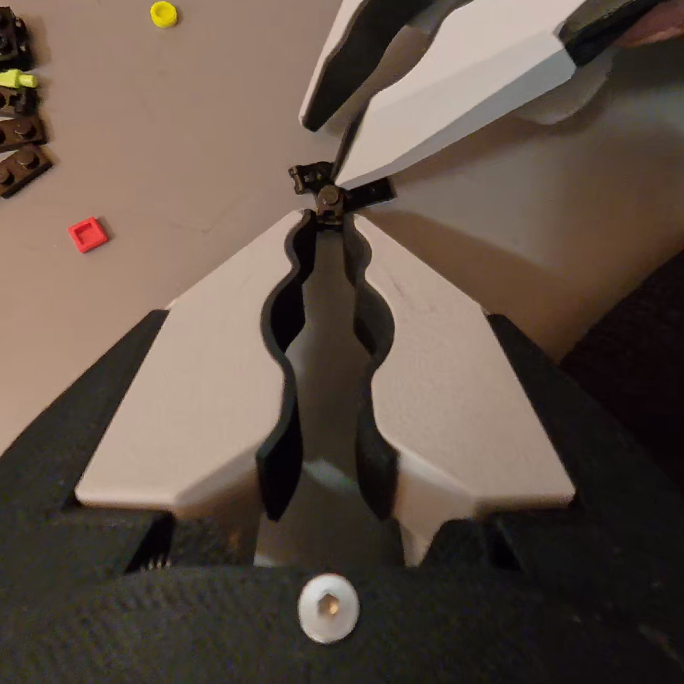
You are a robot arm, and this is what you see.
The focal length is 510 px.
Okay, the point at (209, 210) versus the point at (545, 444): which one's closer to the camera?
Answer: The point at (545, 444) is in front.
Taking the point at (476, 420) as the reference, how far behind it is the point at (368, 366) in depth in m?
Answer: I'd say 0.077 metres.
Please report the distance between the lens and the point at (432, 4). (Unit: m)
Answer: Looks like 0.120 metres.
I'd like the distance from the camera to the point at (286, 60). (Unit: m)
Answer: 0.155 metres, roughly.
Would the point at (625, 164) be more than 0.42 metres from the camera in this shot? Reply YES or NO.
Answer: NO
